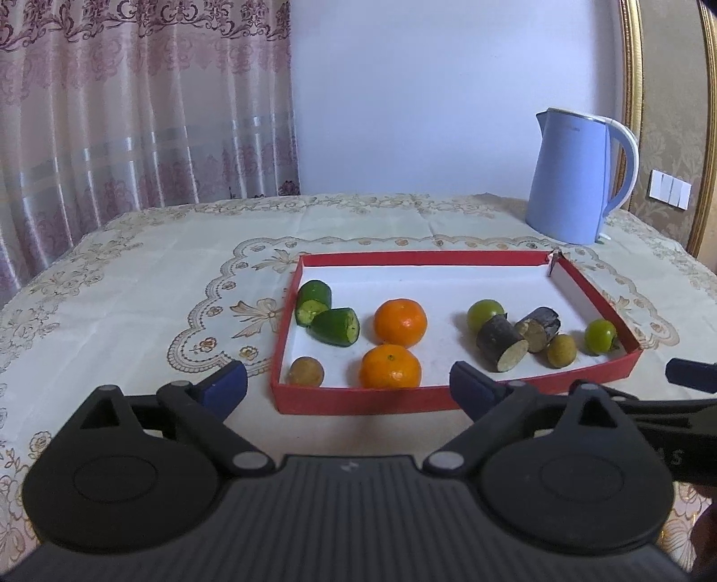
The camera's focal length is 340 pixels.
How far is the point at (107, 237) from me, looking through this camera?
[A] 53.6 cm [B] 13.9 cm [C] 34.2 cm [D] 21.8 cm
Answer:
A
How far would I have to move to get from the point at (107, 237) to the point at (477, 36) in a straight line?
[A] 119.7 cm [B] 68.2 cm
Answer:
A
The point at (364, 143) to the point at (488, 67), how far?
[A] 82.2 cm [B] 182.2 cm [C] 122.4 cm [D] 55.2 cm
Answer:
D
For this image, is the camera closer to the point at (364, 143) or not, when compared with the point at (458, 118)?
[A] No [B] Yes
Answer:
A
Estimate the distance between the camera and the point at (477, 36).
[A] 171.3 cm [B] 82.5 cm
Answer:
B
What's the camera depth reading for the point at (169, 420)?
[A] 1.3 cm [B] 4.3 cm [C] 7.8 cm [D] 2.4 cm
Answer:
C
